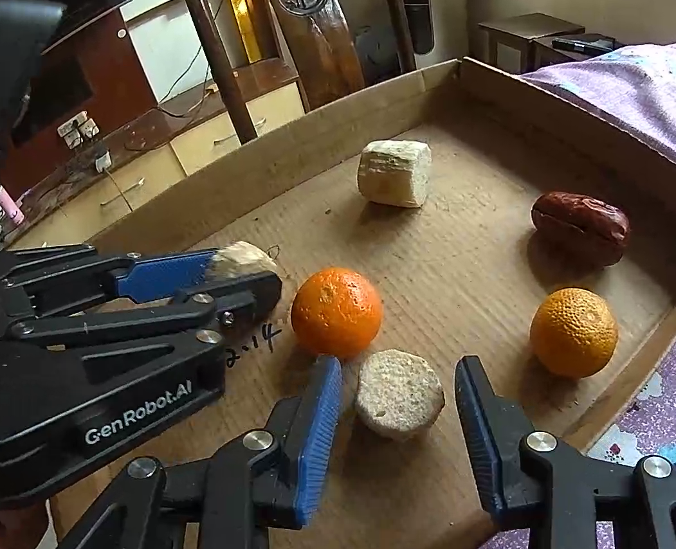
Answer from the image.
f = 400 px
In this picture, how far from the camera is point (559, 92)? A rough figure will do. 25 centimeters
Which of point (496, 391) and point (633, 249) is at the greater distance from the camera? point (633, 249)
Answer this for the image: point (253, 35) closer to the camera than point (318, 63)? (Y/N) N
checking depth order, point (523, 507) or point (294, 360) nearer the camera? point (523, 507)
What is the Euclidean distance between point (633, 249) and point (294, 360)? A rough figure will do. 17 centimeters
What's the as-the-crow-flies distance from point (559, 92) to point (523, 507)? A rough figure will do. 31 centimeters
